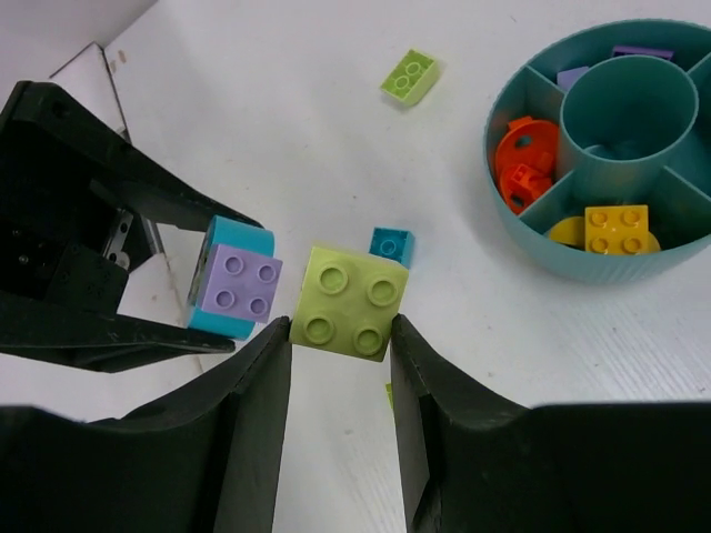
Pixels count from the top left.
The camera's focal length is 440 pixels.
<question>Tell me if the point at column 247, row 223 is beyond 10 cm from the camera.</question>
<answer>yep</answer>
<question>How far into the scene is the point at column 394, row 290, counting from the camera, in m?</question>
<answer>0.136 m</answer>
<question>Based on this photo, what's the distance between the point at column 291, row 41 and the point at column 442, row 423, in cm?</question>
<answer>52.1 cm</answer>
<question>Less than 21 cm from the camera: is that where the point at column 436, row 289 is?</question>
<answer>nope</answer>
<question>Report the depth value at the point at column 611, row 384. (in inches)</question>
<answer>11.7 in</answer>
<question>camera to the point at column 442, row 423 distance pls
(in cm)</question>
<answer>6.3 cm</answer>
